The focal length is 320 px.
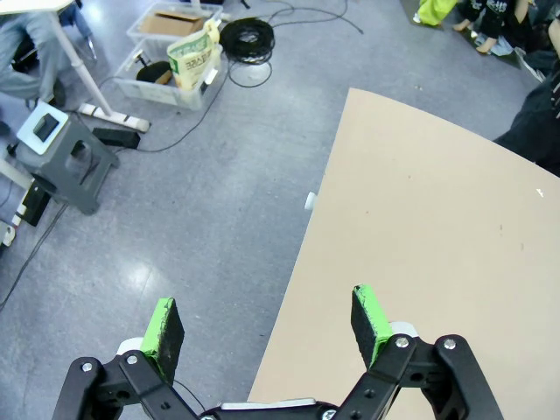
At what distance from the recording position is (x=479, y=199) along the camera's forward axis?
1.521 feet

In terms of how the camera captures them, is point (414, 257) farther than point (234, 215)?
No

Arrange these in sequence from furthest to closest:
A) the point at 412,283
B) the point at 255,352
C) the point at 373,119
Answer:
1. the point at 255,352
2. the point at 373,119
3. the point at 412,283

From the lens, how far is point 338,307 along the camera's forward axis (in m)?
0.411

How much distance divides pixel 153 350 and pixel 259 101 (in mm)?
1719

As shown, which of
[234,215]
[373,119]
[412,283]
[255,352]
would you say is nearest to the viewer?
[412,283]

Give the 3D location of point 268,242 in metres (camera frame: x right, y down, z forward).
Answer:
(-0.052, 0.127, 1.423)

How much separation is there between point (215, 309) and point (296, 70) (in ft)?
4.560

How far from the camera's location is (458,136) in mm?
500

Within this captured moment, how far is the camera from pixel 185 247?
1419 mm

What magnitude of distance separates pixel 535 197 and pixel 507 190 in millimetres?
76

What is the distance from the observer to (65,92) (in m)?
1.791

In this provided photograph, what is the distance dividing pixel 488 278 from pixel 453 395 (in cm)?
44.9

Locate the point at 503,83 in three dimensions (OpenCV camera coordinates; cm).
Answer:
(169.0, -98.9, 182.8)

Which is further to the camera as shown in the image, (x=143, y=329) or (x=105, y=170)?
(x=105, y=170)

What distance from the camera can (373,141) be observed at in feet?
1.615

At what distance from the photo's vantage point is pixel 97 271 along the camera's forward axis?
138.3 cm

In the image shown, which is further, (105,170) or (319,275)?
(105,170)

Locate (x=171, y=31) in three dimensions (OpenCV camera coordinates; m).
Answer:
(-0.674, -1.138, 1.663)

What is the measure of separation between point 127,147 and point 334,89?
1211 mm

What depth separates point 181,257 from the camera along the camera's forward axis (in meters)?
1.402

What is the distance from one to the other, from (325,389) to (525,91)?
8.698 feet

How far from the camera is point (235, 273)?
1.378 m
